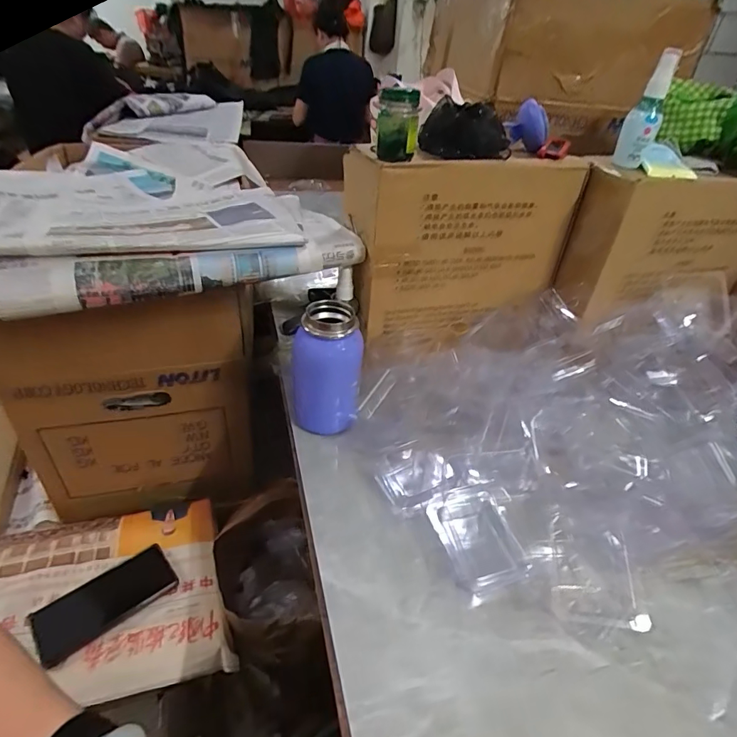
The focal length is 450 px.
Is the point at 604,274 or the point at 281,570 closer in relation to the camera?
the point at 604,274

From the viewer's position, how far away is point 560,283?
0.633m

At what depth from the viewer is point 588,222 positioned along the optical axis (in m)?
0.596

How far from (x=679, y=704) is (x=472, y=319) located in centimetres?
45.9

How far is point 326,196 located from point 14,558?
3.791 feet

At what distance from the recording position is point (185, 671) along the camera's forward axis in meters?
0.564

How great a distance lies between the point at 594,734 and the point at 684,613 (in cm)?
14.5

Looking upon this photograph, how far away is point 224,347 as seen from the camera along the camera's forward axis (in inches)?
24.84

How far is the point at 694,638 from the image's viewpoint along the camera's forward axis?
37.8 cm

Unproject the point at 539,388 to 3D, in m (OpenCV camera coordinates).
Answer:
(0.212, 0.025, 0.557)

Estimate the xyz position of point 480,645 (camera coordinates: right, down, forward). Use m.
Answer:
(0.089, 0.219, 0.358)

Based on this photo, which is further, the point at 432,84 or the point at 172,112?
the point at 172,112

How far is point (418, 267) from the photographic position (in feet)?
1.895

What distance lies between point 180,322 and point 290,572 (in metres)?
0.495

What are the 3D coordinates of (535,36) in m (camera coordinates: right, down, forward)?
(0.250, -0.497, 0.677)

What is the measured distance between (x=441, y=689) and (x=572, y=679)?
0.339ft

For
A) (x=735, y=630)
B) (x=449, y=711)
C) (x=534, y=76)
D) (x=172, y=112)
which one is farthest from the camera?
(x=172, y=112)

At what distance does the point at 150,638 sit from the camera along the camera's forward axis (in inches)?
22.87

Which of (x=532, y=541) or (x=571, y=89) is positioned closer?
(x=532, y=541)

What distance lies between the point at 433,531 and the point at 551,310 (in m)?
0.346

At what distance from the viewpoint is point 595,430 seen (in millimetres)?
514

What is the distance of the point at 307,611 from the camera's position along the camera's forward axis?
688 millimetres

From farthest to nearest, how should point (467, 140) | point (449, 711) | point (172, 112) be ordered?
point (172, 112) → point (467, 140) → point (449, 711)
